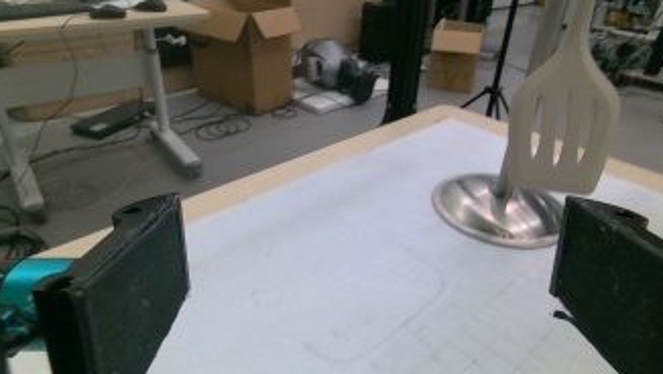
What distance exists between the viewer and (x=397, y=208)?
0.491 metres

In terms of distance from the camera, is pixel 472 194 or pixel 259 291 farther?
pixel 472 194

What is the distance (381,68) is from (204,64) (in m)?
1.249

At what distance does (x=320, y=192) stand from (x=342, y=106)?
2.060 m

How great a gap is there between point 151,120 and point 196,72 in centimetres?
49.6

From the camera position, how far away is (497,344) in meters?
0.332

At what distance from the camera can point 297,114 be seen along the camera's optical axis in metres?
2.411

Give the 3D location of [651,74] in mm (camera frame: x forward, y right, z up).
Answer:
(3063, 2207, 778)

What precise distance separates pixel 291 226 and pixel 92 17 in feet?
4.101

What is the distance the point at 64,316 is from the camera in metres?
0.060

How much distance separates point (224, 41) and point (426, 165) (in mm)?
1990

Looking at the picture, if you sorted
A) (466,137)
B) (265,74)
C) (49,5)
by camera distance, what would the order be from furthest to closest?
(265,74) > (49,5) > (466,137)

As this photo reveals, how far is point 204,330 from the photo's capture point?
0.335 m

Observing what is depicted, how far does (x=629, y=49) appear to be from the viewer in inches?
130.84

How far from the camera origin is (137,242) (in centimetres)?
7.5

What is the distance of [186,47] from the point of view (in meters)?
2.581

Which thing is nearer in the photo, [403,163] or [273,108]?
[403,163]

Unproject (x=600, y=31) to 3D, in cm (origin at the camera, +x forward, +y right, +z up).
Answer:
(378.8, 229.4, 132.6)

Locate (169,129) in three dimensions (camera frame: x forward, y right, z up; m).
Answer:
(2.007, -0.739, 0.264)

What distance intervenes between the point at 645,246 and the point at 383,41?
338.6 cm

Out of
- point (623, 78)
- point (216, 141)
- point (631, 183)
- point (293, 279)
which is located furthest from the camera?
point (623, 78)

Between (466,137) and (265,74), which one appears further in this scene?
(265,74)

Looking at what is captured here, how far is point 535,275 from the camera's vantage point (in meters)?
0.401
